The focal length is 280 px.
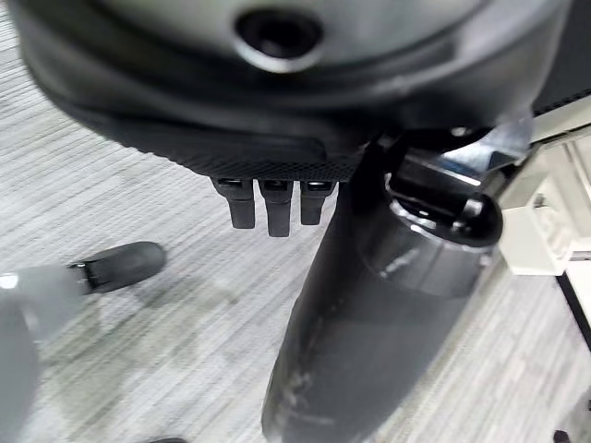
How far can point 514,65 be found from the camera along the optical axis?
0.04 meters

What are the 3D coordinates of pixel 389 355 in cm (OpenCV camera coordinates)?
(1.9, 2.8, 6.4)

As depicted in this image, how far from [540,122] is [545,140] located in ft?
0.20

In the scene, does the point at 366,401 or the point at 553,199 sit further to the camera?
the point at 553,199

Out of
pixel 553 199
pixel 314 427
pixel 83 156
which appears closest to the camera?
pixel 314 427

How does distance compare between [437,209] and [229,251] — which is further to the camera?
[229,251]

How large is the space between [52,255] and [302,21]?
1.970ft

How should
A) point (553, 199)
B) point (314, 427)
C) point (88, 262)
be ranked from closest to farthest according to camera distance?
point (314, 427) < point (88, 262) < point (553, 199)

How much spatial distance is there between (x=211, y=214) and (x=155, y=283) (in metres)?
0.16

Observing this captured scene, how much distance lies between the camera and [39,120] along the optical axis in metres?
0.47

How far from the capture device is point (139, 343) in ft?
1.65

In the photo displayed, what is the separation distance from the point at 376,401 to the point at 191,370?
1.840ft

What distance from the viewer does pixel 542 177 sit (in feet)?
2.77

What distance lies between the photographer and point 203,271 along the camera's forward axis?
556 millimetres

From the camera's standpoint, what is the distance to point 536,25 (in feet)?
0.12

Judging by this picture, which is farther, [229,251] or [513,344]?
[513,344]

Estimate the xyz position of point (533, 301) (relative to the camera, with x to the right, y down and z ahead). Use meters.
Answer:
(0.806, 0.240, 1.004)

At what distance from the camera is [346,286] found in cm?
6.3

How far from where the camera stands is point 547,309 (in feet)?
3.39

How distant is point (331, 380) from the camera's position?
0.229ft

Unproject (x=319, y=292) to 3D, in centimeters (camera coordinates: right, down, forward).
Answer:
(0.3, 1.4, 7.0)

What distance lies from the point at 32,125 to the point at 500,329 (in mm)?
1277

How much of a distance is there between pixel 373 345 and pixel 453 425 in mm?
976
